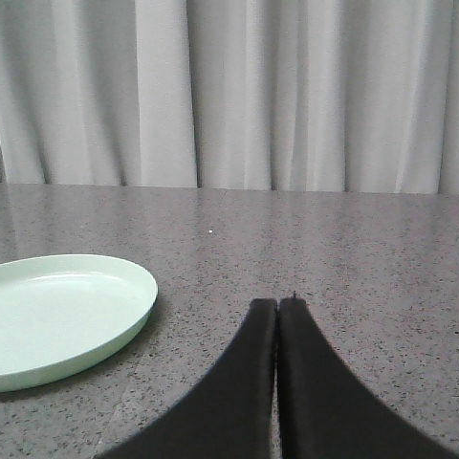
Question: The round pale mint-green plate — left of the gripper or not?
Answer: Yes.

Question: how far forward along the approach axis is the round pale mint-green plate relative to the finger tips
Measure in metres. Digits only.
Answer: 0.225

